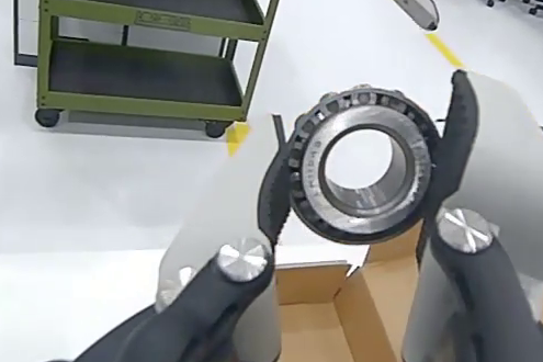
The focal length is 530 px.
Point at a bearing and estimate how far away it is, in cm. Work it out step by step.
Location: (361, 217)
Edge pixels: (343, 244), (375, 88)
Apparent size = sqrt((375 - 343)^2 + (244 - 88)^2) = 159 px
Physical size ≈ 3.6 cm
Depth = focal length * physical size / apparent size = 530 * 3.6 / 159 = 12.0 cm
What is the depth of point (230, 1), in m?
1.613
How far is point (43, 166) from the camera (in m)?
1.445
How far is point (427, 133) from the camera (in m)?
0.119
